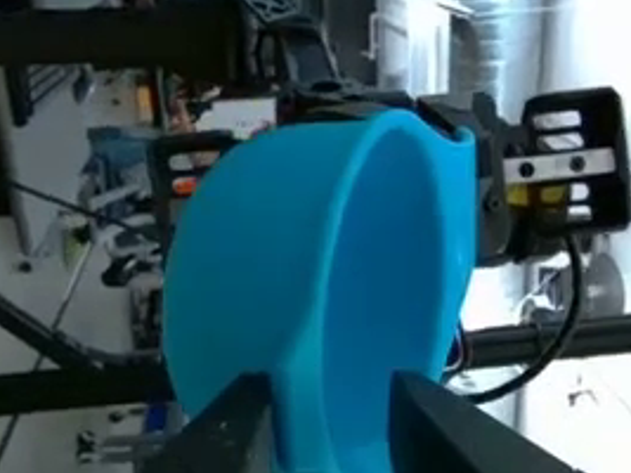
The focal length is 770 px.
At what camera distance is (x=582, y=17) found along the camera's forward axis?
12.479ft

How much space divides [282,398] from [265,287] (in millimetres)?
17

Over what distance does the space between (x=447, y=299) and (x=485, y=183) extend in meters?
0.126

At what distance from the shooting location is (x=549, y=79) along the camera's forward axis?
13.185 ft

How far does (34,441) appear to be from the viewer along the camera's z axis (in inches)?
149.42

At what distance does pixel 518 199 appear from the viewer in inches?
12.13

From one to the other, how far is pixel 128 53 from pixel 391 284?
1.765ft

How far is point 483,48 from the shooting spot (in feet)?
12.947

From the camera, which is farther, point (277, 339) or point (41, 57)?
point (41, 57)

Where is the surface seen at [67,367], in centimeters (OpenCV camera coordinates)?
(-24.7, 13.1, 74.3)

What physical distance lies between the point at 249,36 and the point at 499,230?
36.2 cm

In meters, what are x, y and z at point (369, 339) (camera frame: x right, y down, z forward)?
(0.011, 0.022, 0.165)

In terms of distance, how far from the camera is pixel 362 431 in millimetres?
145

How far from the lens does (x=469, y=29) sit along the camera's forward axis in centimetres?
394.9

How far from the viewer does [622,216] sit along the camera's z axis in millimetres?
305

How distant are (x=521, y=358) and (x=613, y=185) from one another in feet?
1.624

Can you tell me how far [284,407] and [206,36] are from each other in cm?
56.1

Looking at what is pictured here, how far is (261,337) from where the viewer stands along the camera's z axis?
0.118m

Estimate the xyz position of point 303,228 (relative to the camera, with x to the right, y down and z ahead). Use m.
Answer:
(-0.002, -0.001, 0.118)
